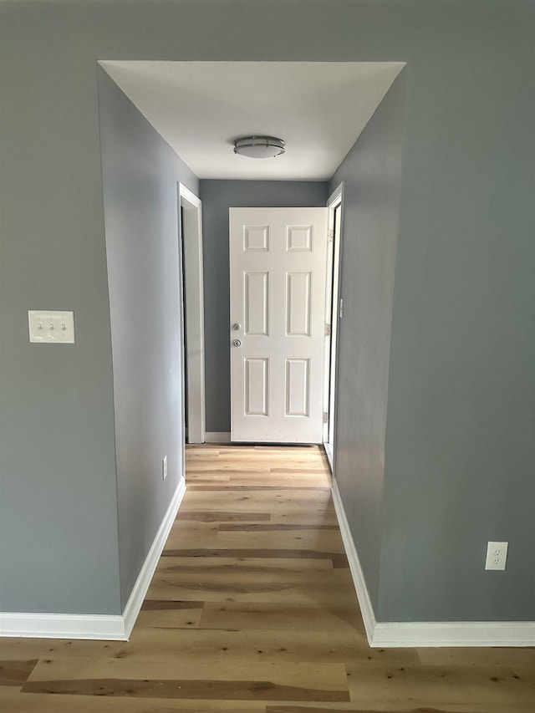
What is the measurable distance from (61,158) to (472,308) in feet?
5.11

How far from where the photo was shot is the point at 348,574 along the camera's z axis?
94.8 inches

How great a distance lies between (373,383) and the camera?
2.06m

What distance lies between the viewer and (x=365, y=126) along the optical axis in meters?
2.29

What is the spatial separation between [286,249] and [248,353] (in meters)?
0.89

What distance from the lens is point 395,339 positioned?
1.78 meters

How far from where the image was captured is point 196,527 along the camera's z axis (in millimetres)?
2822

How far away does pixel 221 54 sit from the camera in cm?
165

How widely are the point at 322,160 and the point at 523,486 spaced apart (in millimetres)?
2226

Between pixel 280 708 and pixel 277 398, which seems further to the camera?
pixel 277 398

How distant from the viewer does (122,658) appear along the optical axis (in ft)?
6.13

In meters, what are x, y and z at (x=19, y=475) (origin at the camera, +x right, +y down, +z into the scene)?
(-0.97, 0.46, 1.90)

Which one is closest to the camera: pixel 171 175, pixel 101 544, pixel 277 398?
pixel 101 544

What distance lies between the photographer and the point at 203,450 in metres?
4.04

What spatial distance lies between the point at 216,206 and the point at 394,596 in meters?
3.09

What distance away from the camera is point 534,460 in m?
1.85

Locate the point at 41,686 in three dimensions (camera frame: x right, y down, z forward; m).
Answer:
(-0.81, 1.18, 1.74)

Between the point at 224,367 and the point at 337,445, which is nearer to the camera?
the point at 337,445

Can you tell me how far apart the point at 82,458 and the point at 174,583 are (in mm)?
865

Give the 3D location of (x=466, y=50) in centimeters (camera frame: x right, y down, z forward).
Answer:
(66, -101, 161)

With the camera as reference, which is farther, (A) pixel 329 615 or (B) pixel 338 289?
(B) pixel 338 289

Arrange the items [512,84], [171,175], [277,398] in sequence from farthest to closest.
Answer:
[277,398] > [171,175] > [512,84]

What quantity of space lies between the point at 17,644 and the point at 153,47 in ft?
7.50
